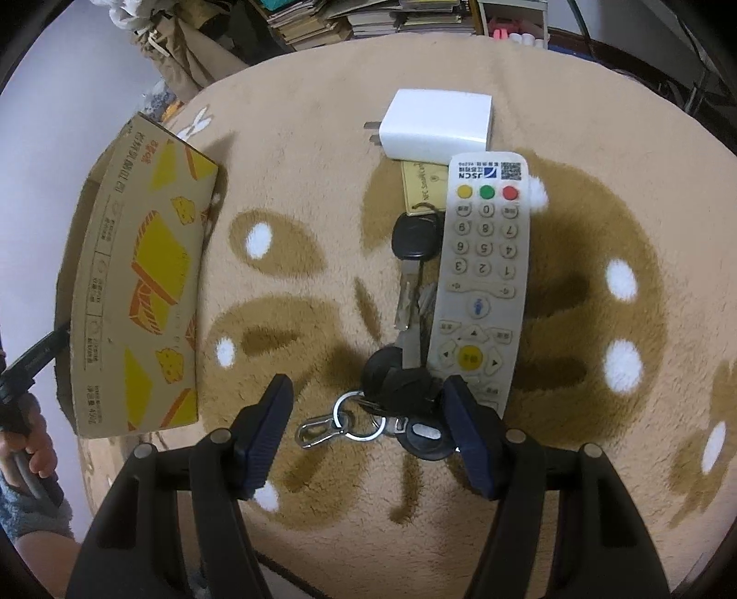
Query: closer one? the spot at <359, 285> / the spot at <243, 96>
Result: The spot at <359, 285>.
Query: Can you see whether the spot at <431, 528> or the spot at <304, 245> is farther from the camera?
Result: The spot at <304, 245>.
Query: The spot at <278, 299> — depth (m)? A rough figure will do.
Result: Around 0.18 m.
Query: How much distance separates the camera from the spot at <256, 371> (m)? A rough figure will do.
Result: Around 0.18 m.
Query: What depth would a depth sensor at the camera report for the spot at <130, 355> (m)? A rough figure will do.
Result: Around 0.14 m.
